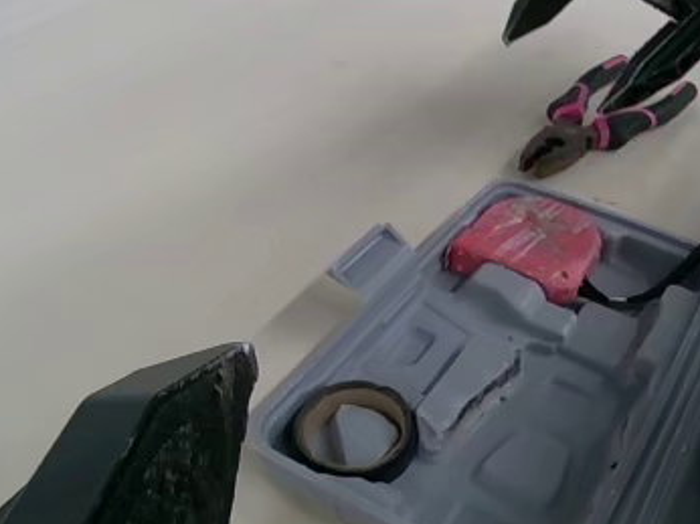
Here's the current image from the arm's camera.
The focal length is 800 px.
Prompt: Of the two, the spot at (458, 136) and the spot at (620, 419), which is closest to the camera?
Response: Looks like the spot at (620, 419).

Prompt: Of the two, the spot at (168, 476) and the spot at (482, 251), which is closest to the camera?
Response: Looks like the spot at (168, 476).

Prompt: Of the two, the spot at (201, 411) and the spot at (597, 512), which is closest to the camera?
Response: Looks like the spot at (201, 411).

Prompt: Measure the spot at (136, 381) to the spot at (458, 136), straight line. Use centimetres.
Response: The distance is about 38.9 cm.

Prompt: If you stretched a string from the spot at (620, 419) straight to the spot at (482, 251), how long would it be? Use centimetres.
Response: Somewhere around 10.3 cm.

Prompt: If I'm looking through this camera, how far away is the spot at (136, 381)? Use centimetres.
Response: Maybe 8.4 cm.

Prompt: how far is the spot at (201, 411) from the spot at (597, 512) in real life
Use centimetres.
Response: Roughly 19.3 cm.

